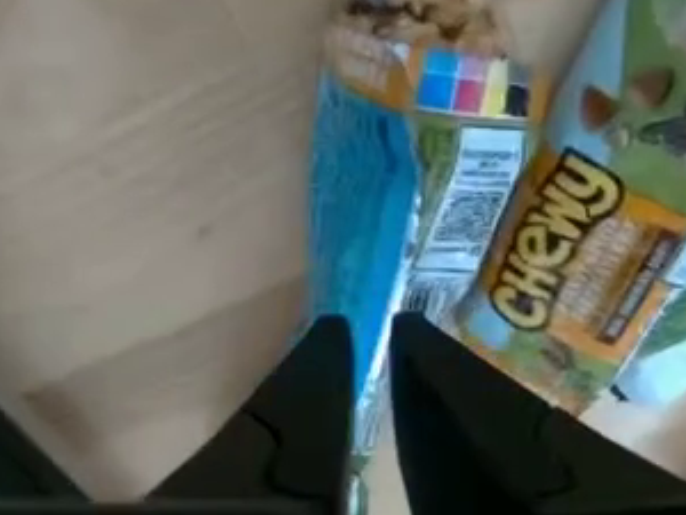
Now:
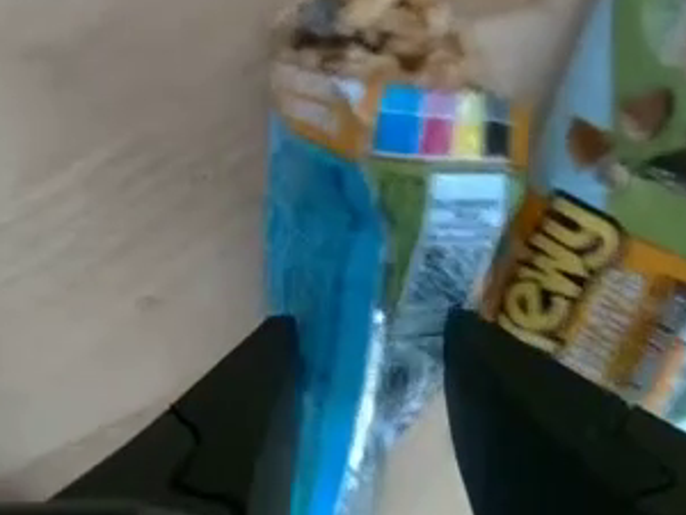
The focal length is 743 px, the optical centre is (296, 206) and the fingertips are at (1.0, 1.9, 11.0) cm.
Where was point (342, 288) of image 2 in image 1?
[377, 223]
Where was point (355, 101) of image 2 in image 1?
[403, 62]
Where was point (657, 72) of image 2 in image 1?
[662, 51]
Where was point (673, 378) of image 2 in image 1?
[653, 311]
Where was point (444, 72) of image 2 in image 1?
[478, 41]
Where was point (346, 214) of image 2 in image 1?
[385, 159]
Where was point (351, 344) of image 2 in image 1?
[382, 271]
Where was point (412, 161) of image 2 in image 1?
[447, 116]
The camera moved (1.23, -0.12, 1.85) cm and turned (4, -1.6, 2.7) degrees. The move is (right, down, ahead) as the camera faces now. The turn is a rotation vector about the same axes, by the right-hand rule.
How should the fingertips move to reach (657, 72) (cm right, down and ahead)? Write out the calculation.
In image 1: (662, 51)
Lens distortion: small
With the camera's turn undone = (662, 51) rotated by (-4, 1.6, -2.7) degrees = (677, 85)
Disparity in x = 677 - 657 = 20 px
Pixels from centre = 677 - 296 = 381 px
Depth = (focal length * move right - pixels from centre * move ahead) / disparity = (743 * 1.23 - 381 * 1.85) / 20 = (913.89 - 704.85) / 20 = 209.04 / 20 = 10.5 cm
Right of the camera = (x - centre x) * depth / focal length = (657 - 296) * 10.5 / 743 = 5.1 cm
Down from the camera = (y - centre y) * depth / focal length = (72 - 206) * 10.5 / 743 = -1.9 cm
From the fingertips = (right, down, depth) - fingertips = (5.1, -1.9, 10.5) - (1.0, 1.9, 11.0) = (4.1, -3.8, -0.5) cm
Between the fingers? no
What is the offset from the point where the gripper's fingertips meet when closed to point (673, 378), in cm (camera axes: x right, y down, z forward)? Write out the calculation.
In image 1: (653, 311)
Lens distortion: small
With the camera's turn undone = (653, 311) rotated by (-4, 1.6, -2.7) degrees = (689, 348)
Disparity in y = 348 - 378 = -30 px
Pixels from centre = 348 - 206 = 142 px
Depth = (focal length * move down - pixels from centre * move ahead) / disparity = (743 * (-0.12) - 142 * 1.85) / (-30) = (-89.16 - 262.7) / (-30) = -351.86 / (-30) = 11.7 cm
Right of the camera = (x - centre x) * depth / focal length = (673 - 296) * 11.7 / 743 = 5.9 cm
Down from the camera = (y - centre y) * depth / focal length = (378 - 206) * 11.7 / 743 = 2.7 cm
From the fingertips = (right, down, depth) - fingertips = (5.9, 2.7, 11.7) - (1.0, 1.9, 11.0) = (4.9, 0.8, 0.7) cm
Between the fingers? maybe
